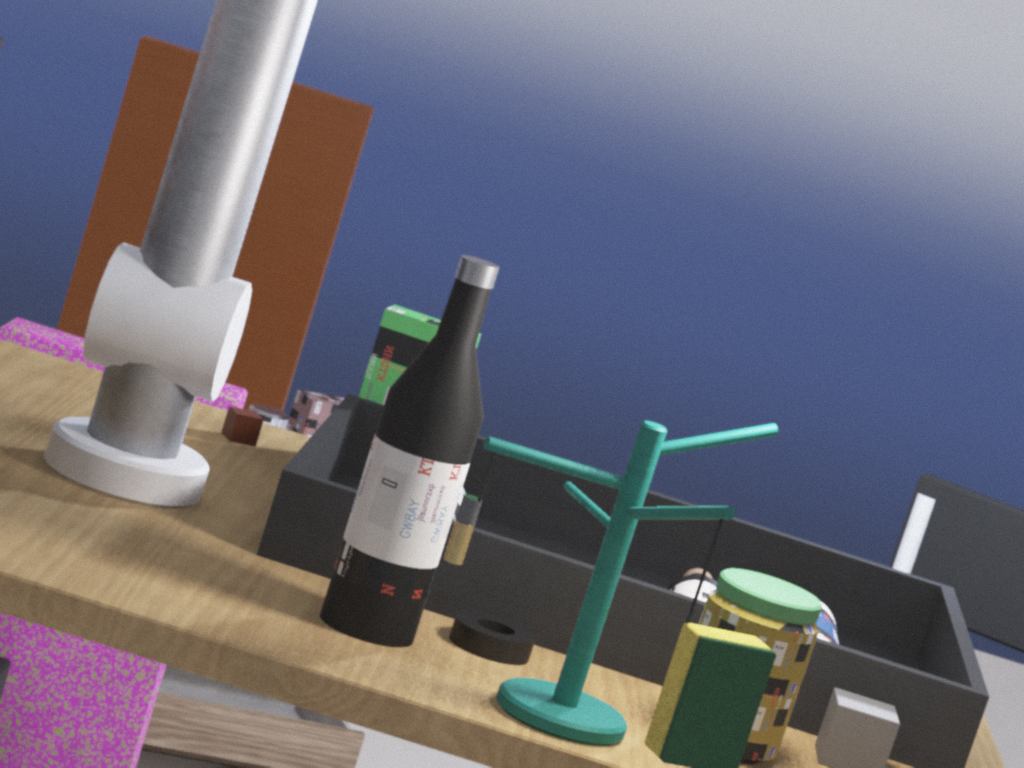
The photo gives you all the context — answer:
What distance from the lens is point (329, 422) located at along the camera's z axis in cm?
257.8

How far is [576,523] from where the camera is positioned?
2.723 metres

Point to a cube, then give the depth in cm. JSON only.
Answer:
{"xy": [242, 426], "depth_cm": 273.2}

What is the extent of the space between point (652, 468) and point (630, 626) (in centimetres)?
25.8

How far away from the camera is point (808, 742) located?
91.04 inches

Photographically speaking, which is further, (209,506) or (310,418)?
(310,418)

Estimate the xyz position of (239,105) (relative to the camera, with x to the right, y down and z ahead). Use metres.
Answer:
(-0.225, -0.230, 2.378)

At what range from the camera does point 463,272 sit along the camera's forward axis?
2.180 m

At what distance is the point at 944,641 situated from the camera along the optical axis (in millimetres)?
2570

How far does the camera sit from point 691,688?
198.2 cm

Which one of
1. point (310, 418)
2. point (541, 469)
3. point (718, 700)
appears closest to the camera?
point (718, 700)

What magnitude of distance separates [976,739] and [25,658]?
5.779 feet

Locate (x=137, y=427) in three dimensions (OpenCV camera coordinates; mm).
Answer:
(-312, 36, 2406)

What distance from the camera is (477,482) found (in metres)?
2.724

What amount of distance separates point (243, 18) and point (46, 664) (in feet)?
5.639

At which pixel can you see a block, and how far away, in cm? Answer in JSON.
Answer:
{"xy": [856, 732], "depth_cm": 225.3}

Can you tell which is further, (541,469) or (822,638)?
(541,469)

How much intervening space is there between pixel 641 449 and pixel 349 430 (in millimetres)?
647

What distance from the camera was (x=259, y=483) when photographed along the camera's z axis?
8.534 ft
